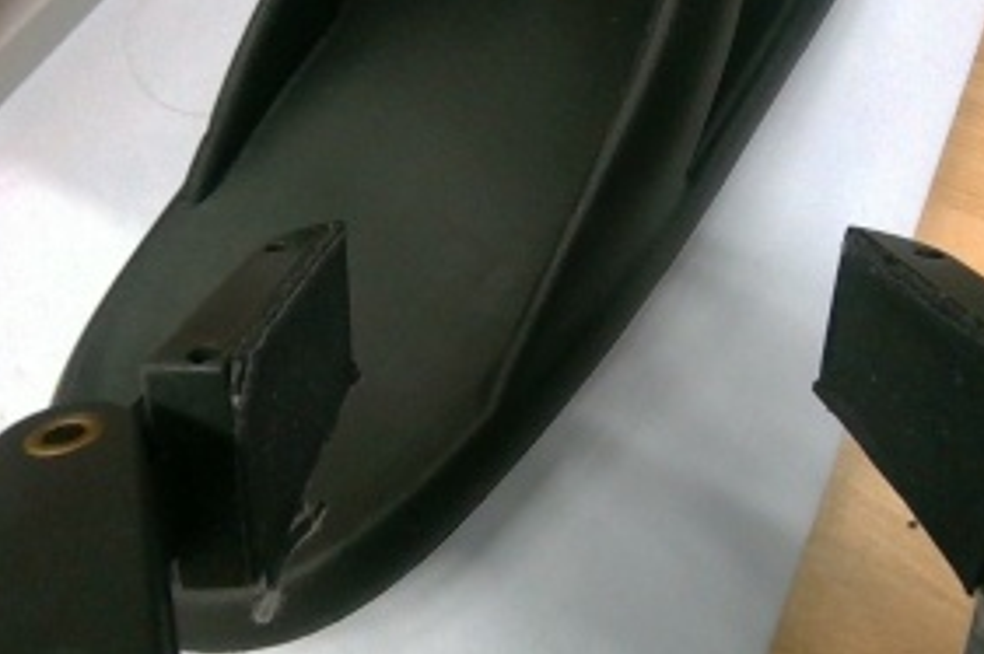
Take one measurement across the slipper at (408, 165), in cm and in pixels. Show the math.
True size ~ 9.9 cm
Edge pixels: (235, 60), (637, 304)
Size in pixels = sqrt((637 - 235)**2 + (304 - 60)**2) = 470 px
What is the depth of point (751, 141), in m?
0.195
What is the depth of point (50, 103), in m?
0.205
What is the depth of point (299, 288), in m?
0.083
